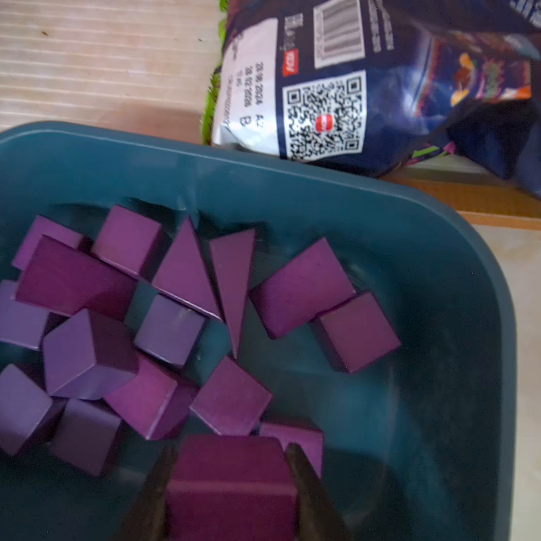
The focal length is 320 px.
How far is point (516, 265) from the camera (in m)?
0.19
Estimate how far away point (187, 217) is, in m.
0.17
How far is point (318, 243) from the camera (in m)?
0.16
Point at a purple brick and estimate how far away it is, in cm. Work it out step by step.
Location: (310, 286)
Opposite edges: (257, 312), (340, 265)
Size in pixels = √((340 − 257)² + (312 − 265)²) = 95 px
Real size ≈ 4.9 cm
Distance from the camera = focal length × real size ÷ size in pixels = 320 × 4.9 ÷ 95 = 16.5 cm
